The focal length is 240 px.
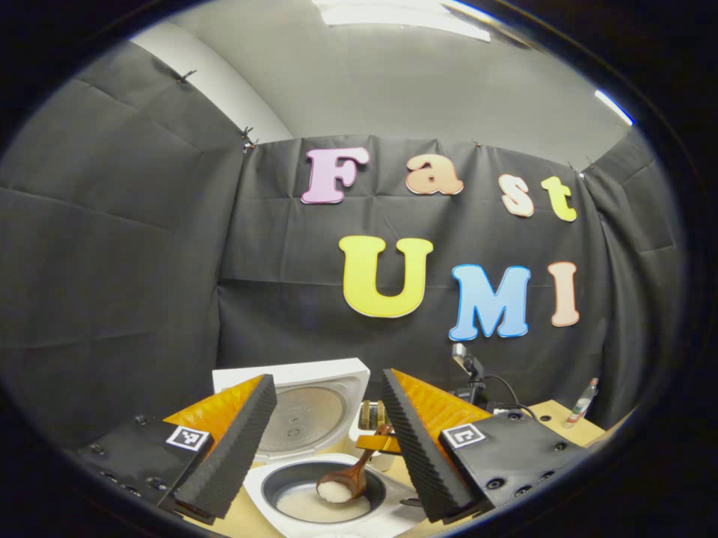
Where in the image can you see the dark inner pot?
(294, 478)

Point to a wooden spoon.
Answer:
[347, 480]

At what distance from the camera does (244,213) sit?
986 millimetres

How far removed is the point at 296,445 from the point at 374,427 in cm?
26.0

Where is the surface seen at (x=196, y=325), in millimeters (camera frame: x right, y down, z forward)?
(-620, 251, 742)

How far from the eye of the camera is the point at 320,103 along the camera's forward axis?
6.139 ft

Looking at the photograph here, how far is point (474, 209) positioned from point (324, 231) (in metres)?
0.666

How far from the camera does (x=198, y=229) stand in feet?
2.537

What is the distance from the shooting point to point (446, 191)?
3.194 ft

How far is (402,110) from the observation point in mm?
1906

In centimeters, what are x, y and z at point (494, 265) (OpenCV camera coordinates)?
(57.2, -1.8, 88.7)

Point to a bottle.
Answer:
(582, 403)

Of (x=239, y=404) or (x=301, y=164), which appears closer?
(x=239, y=404)

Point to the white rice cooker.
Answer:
(264, 489)

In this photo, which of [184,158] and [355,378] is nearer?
[355,378]

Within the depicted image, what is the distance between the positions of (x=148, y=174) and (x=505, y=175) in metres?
1.504

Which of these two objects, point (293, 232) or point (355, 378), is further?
point (293, 232)

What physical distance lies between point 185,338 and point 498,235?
1.345 metres

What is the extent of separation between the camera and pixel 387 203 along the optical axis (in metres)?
0.994

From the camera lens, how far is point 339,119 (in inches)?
83.79

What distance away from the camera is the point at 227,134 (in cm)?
86.8
